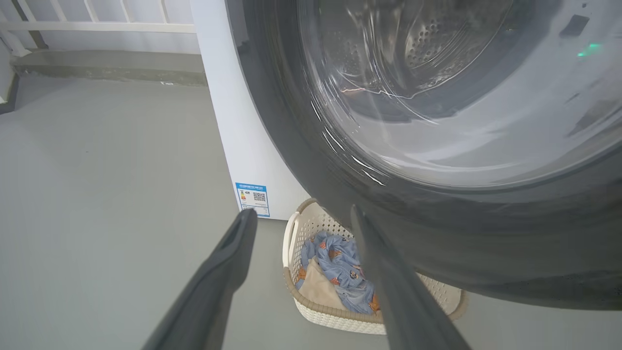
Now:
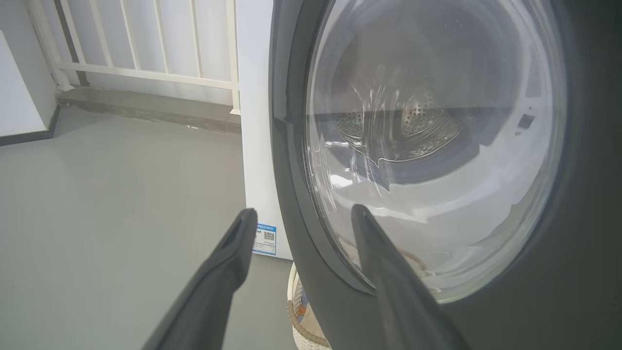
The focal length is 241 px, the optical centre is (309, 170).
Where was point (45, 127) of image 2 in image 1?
[4, 99]
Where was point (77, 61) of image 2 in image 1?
[25, 19]
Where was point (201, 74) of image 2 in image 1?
[167, 19]
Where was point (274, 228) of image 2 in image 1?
[263, 188]
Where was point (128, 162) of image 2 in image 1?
[99, 128]
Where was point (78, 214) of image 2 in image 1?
[51, 190]
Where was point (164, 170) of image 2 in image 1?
[140, 134]
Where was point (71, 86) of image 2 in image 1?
[27, 51]
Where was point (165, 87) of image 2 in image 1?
[130, 39]
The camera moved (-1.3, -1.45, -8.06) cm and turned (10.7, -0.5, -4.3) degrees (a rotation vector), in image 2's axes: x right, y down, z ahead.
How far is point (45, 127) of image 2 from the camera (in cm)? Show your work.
Match in image 1: (4, 99)
Lens distortion: too large to triangulate
Estimated depth ~ 96.2 cm
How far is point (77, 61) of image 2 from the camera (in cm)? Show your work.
Match in image 1: (25, 19)
Lens distortion: too large to triangulate
Estimated depth ~ 123.9 cm
